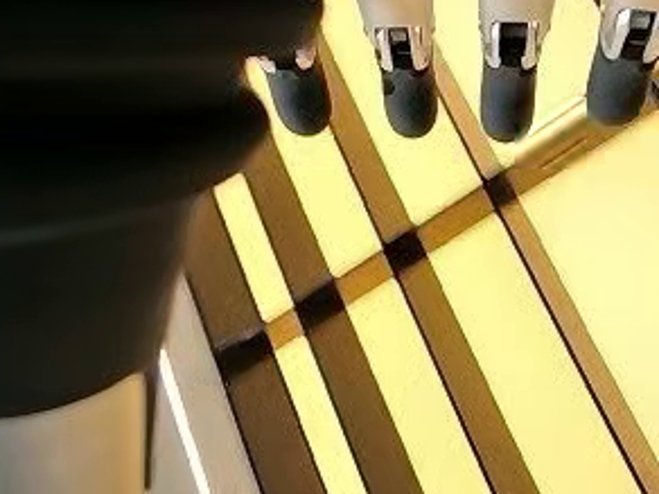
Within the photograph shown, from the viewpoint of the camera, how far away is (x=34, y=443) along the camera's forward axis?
64mm

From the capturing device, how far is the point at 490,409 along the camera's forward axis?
0.743 metres

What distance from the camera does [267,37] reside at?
0.063m

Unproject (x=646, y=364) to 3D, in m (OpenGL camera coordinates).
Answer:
(0.301, -0.111, -0.647)

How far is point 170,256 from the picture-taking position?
0.223ft

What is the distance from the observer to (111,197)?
0.057m

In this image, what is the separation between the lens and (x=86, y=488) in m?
0.069

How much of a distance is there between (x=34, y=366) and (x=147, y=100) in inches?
0.92

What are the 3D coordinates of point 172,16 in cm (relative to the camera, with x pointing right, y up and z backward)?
(-1.1, 1.6, -5.5)

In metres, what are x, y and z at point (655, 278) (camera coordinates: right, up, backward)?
(0.309, -0.030, -0.652)

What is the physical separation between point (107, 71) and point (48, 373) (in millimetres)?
25

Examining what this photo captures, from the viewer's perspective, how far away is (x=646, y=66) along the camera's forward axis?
0.144m

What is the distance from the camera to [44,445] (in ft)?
0.211

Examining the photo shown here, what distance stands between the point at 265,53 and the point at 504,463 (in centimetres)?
73.4

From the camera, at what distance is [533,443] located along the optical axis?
702 millimetres
